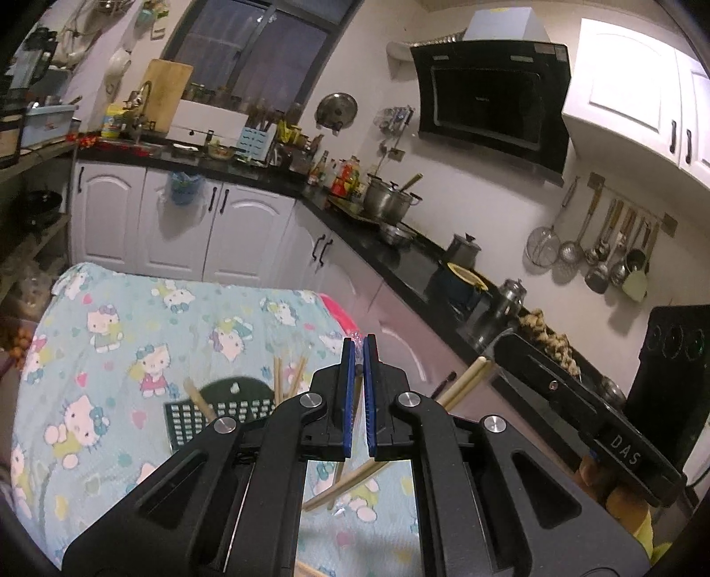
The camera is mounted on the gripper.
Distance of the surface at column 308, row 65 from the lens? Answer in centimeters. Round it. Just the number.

150

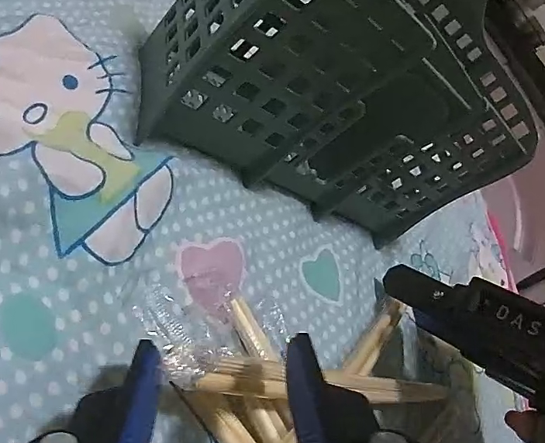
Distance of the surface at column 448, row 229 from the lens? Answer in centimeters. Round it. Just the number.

39

